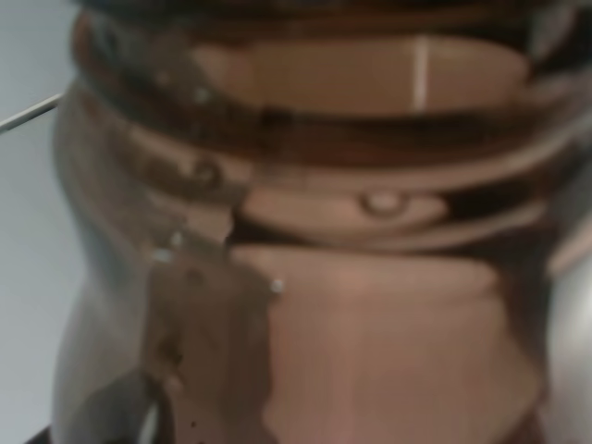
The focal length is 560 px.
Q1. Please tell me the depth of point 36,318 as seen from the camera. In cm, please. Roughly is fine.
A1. 37 cm

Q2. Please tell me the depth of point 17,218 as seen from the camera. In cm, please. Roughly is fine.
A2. 40 cm

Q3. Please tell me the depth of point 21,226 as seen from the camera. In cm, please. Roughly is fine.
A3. 40 cm

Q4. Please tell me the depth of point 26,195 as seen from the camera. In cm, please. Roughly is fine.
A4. 41 cm

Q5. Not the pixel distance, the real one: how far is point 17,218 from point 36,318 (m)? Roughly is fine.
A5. 0.08 m

